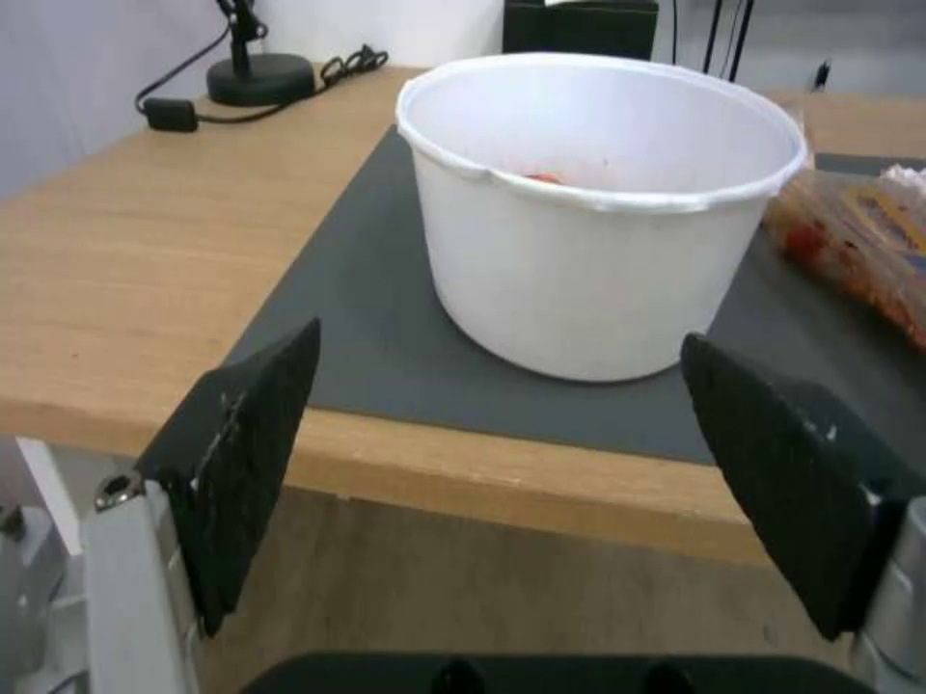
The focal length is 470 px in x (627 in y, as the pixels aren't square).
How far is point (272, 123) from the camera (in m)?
0.57
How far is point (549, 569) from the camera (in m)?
1.05
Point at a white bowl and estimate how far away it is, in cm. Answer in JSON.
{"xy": [598, 206], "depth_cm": 19.1}
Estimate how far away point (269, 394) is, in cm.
9.8
